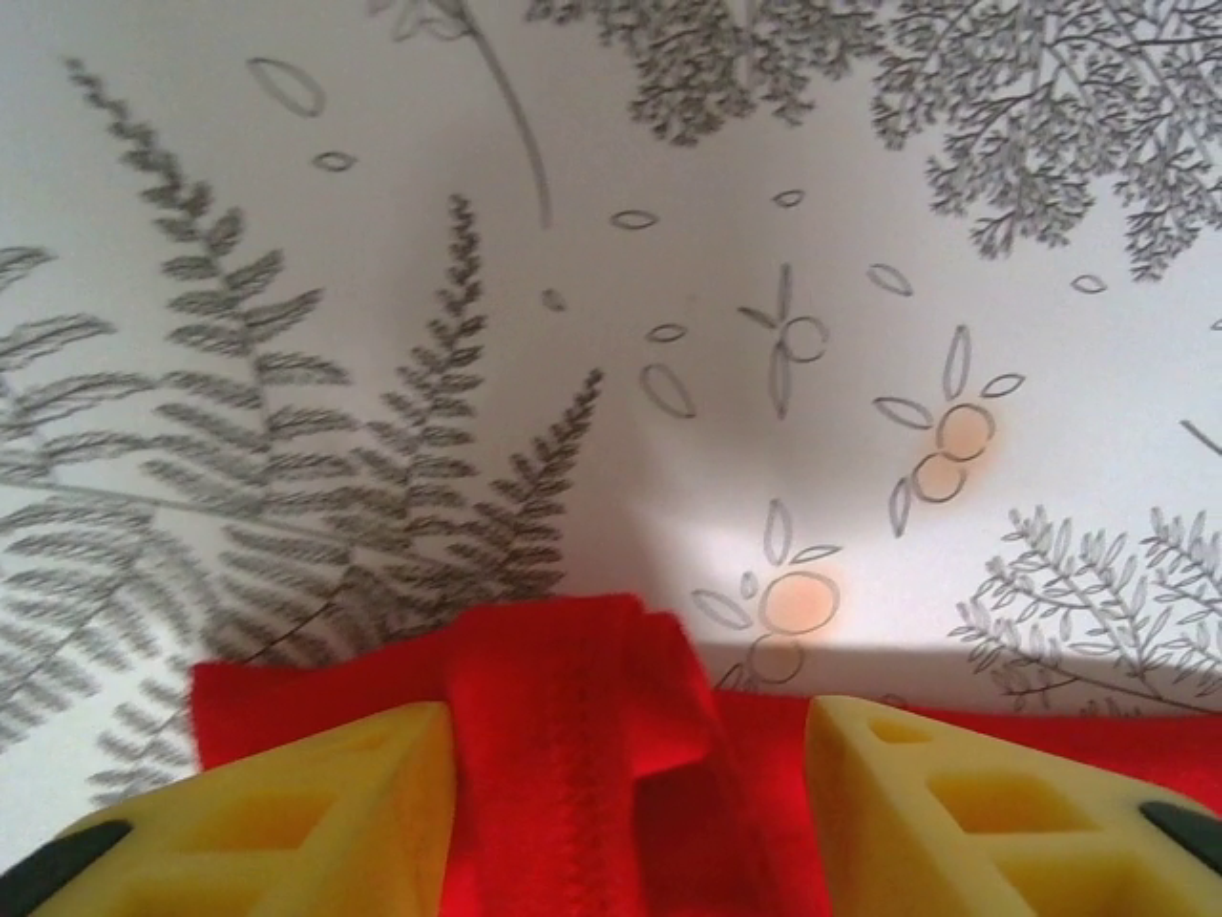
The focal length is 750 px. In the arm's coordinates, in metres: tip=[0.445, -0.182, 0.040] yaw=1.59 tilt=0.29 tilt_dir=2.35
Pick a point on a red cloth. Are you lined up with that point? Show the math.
Red cloth: at (575, 669)
Where the gripper would land: (627, 721)
Offset right in the picture ≈ -0.006 m
Offset up in the picture ≈ 0.007 m
Picture right, in the arm's axes = (cos(yaw), sin(yaw)) = (cos(1.59), sin(1.59)) = (-0.019, 1.000)
Picture up, in the arm's axes = (-sin(yaw), cos(yaw)) = (-1.000, -0.019)
Move = offset right × picture right + offset up × picture up = -0.006 × (-0.019, 1.000) + 0.007 × (-1.000, -0.019) = (-0.007, -0.006) m
Target = tip + move = (0.445, -0.182) + (-0.007, -0.006) = (0.438, -0.188) m
Distance to move = √((-0.007)² + (-0.006)²) = 0.009 m
Lined up (within 0.02 m)? 0.009 < 0.02, so yes
